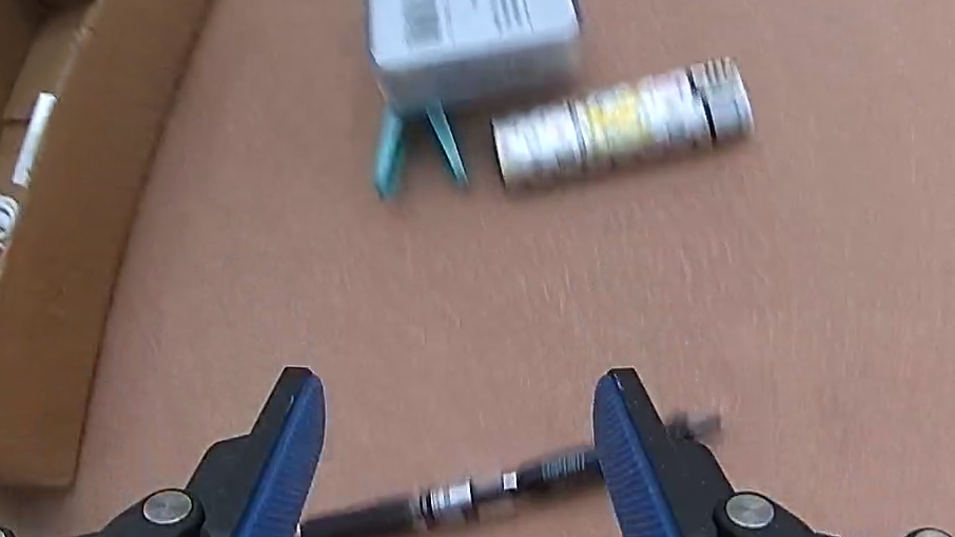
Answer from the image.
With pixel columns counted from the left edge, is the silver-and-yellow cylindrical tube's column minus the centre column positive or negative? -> positive
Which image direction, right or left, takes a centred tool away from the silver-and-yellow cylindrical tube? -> left
